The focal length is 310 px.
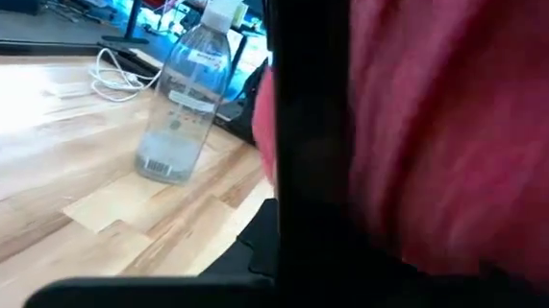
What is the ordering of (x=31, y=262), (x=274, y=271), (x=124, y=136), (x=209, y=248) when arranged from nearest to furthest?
1. (x=274, y=271)
2. (x=31, y=262)
3. (x=209, y=248)
4. (x=124, y=136)

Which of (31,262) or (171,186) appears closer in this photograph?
(31,262)

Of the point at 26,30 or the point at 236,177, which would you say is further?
the point at 26,30

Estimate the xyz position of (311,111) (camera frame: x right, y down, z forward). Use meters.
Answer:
(0.006, -0.007, 0.056)

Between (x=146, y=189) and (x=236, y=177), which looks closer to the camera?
(x=146, y=189)

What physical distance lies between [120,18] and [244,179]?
443.2 cm

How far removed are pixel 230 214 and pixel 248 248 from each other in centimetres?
34.9

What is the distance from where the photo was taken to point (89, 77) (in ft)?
1.90

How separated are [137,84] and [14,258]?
46.9cm

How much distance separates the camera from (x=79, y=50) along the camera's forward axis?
2.095ft

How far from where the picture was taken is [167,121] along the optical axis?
1.220 feet

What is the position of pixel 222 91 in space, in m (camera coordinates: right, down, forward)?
(-0.064, -0.077, 0.384)

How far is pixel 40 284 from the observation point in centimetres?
22.6

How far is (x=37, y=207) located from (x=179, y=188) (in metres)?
0.16

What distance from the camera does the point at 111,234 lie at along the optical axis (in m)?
0.29

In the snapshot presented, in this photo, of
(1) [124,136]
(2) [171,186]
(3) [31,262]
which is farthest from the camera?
(1) [124,136]

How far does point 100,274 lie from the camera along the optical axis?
25.4 centimetres

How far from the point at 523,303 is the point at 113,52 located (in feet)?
2.63

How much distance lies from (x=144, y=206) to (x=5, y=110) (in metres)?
0.23

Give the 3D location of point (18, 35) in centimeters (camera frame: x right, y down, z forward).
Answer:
(-221.5, -102.4, 263.6)

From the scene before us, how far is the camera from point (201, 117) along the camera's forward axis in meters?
0.38

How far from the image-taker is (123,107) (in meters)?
0.53

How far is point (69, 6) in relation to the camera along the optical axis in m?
3.69
